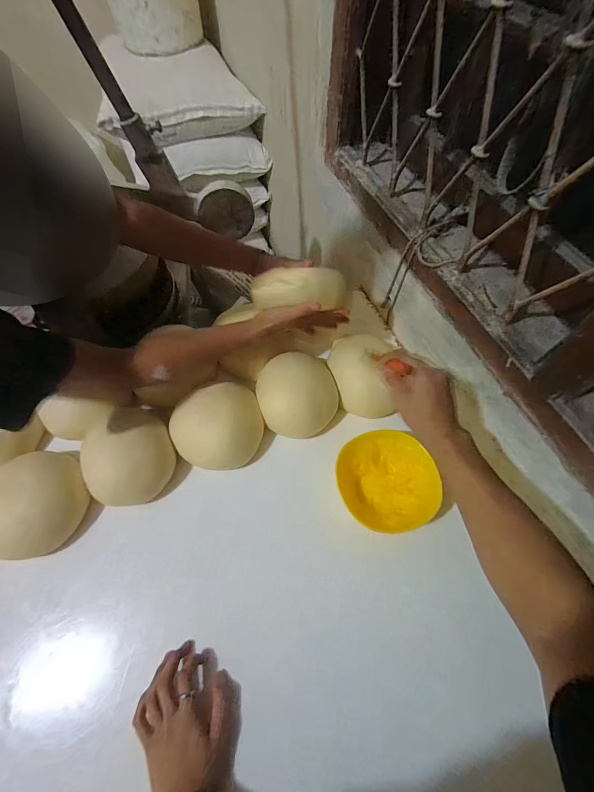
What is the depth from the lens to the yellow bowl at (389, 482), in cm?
55.3
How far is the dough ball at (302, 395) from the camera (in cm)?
60.8
